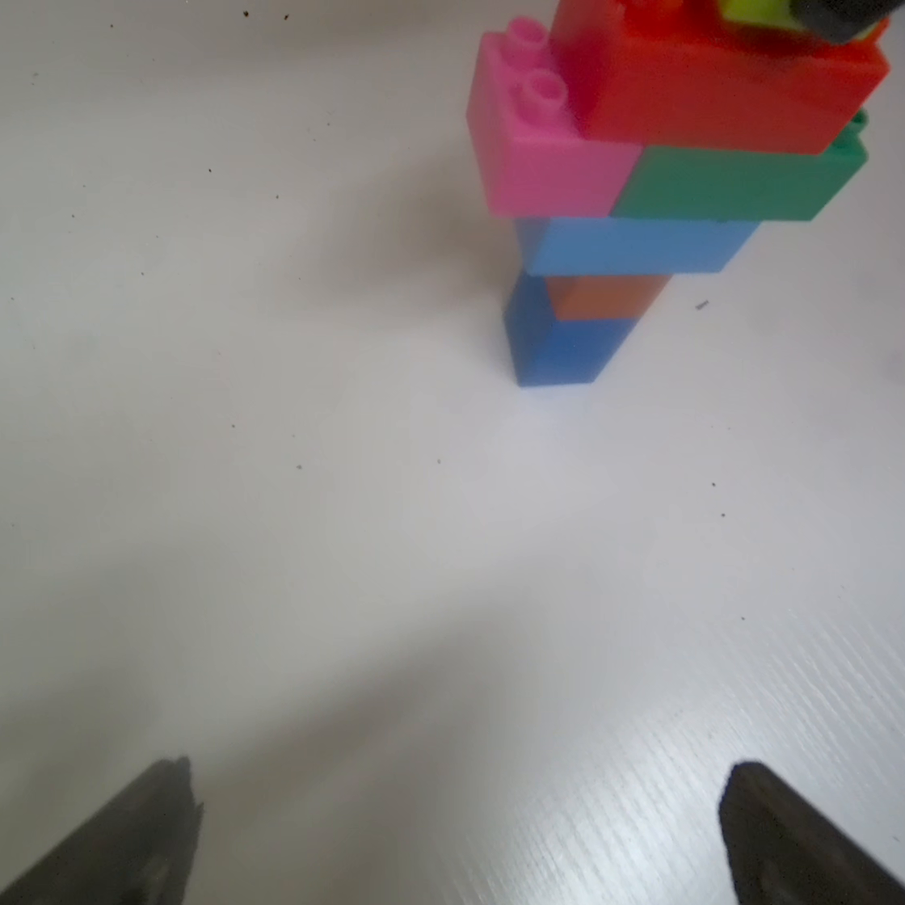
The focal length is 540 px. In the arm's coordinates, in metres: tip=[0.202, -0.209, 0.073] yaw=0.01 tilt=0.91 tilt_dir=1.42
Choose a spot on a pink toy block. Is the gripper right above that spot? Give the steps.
Pink toy block: at (551, 173)
Spot straight below the gripper: (415, 772)
Error right in the picture ≈ 0.014 m
Error up in the picture ≈ 0.109 m
Picture right, in the arm's axes = (cos(yaw), sin(yaw)) = (cos(0.01), sin(0.01)) = (1.000, 0.010)
Picture up, in the arm's axes = (-sin(yaw), cos(yaw)) = (-0.010, 1.000)
Move = error right × picture right + error up × picture up = 0.014 × (1.000, 0.010) + 0.109 × (-0.010, 1.000) = (0.013, 0.109) m
New position = tip + move = (0.202, -0.209) + (0.013, 0.109) = (0.215, -0.100) m
Length of the move = √(0.013² + 0.109²) = 0.110 m
Lined up (within 0.02 m)? 0.110 ≥ 0.02, so no
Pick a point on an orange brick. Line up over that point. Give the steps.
Orange brick: at (588, 297)
Spot straight below the gripper: (415, 772)
Error right in the picture ≈ 0.042 m
Error up in the picture ≈ 0.120 m
Picture right, in the arm's axes = (cos(yaw), sin(yaw)) = (cos(0.01), sin(0.01)) = (1.000, 0.010)
Picture up, in the arm's axes = (-sin(yaw), cos(yaw)) = (-0.010, 1.000)
Move = error right × picture right + error up × picture up = 0.042 × (1.000, 0.010) + 0.120 × (-0.010, 1.000) = (0.041, 0.120) m
New position = tip + move = (0.202, -0.209) + (0.041, 0.120) = (0.243, -0.089) m
Length of the move = √(0.041² + 0.120²) = 0.127 m
Lined up already (within 0.02 m)? 0.127 ≥ 0.02, so no
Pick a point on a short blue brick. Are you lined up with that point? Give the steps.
Short blue brick: at (567, 247)
Spot straight below the gripper: (415, 772)
Error right in the picture ≈ 0.025 m
Error up in the picture ≈ 0.112 m
Picture right, in the arm's axes = (cos(yaw), sin(yaw)) = (cos(0.01), sin(0.01)) = (1.000, 0.010)
Picture up, in the arm's axes = (-sin(yaw), cos(yaw)) = (-0.010, 1.000)
Move = error right × picture right + error up × picture up = 0.025 × (1.000, 0.010) + 0.112 × (-0.010, 1.000) = (0.024, 0.112) m
New position = tip + move = (0.202, -0.209) + (0.024, 0.112) = (0.226, -0.097) m
Length of the move = √(0.024² + 0.112²) = 0.115 m
Lined up (within 0.02 m)? 0.115 ≥ 0.02, so no
